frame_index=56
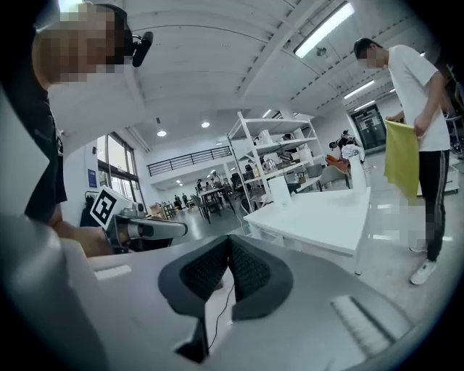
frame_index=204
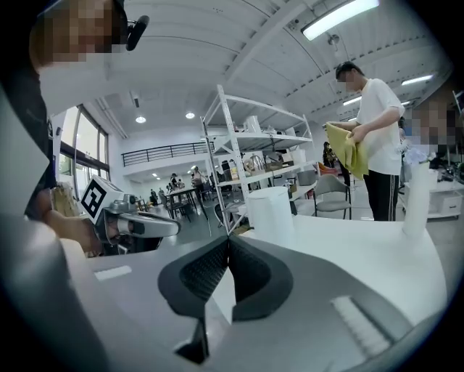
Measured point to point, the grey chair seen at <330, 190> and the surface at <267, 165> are 1.08m apart.
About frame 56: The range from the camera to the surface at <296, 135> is 2.62m.
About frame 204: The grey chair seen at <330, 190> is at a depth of 1.25m.
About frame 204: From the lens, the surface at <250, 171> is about 1.12m away.
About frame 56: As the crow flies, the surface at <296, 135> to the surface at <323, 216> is 2.92m.
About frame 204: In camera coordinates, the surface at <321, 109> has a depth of 3.09m.
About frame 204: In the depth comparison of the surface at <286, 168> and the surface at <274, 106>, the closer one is the surface at <286, 168>.
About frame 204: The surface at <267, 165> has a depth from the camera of 1.17m.
